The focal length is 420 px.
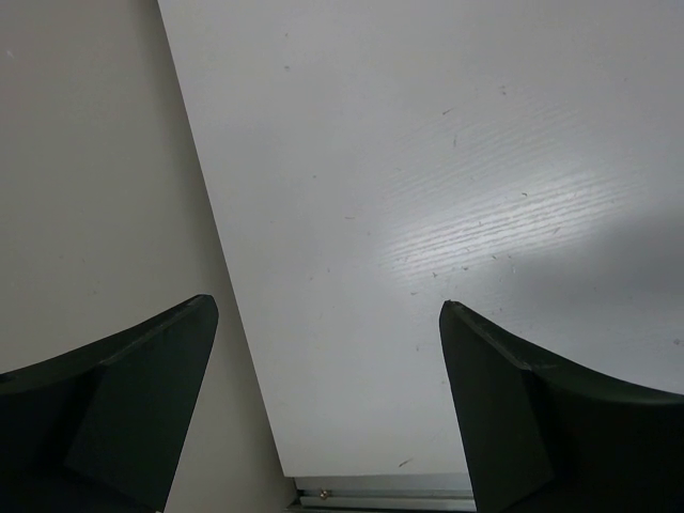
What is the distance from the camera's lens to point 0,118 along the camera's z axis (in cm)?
36.1

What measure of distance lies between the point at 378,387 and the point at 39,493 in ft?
1.138

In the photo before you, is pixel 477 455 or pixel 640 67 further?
pixel 640 67

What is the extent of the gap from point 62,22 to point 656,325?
0.602 metres

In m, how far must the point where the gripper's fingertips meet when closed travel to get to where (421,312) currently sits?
0.232

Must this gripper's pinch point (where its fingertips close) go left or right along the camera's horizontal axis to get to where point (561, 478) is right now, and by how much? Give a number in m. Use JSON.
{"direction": "right", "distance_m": 0.042}

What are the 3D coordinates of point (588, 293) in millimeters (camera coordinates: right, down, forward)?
(177, 24, 299)

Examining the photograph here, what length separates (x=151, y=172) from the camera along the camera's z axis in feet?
1.543

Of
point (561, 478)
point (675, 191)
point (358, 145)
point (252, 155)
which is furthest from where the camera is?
point (252, 155)

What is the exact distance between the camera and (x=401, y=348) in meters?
0.380

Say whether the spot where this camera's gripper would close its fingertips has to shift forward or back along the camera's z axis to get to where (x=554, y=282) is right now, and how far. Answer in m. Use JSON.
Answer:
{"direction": "forward", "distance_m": 0.161}

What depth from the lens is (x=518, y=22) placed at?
310 millimetres

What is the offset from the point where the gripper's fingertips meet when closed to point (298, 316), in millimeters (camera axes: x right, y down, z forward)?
(-39, 42, 290)

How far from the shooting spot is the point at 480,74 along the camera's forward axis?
0.327 metres

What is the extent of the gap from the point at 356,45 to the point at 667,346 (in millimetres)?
342

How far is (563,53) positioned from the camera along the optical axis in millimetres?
296

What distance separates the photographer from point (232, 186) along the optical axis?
0.474 metres

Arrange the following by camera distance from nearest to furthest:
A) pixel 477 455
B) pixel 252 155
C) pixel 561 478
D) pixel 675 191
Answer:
pixel 561 478 → pixel 477 455 → pixel 675 191 → pixel 252 155

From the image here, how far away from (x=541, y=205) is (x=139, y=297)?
0.375 m

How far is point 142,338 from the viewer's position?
10.1cm

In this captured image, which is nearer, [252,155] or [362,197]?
[362,197]

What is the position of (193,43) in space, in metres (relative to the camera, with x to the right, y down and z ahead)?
(-0.174, -0.256, 0.490)

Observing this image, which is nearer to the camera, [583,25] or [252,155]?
[583,25]

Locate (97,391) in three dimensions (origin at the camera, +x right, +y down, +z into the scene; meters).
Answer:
(-0.047, 0.025, 0.081)

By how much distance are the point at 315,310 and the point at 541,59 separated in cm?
29.0

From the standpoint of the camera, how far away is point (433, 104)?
0.348 meters

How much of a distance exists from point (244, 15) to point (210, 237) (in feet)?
0.820
